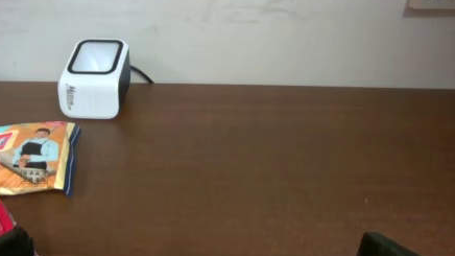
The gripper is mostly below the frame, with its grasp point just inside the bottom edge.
Operator: Is the white barcode scanner located at the right of the gripper, in this picture?
Robot: No
Operator: How far in front of the tool tip does the white barcode scanner sit along the gripper's axis, ignoring sideways offset? [m] Tell me briefly.
Robot: About 0.391 meters, forward only.
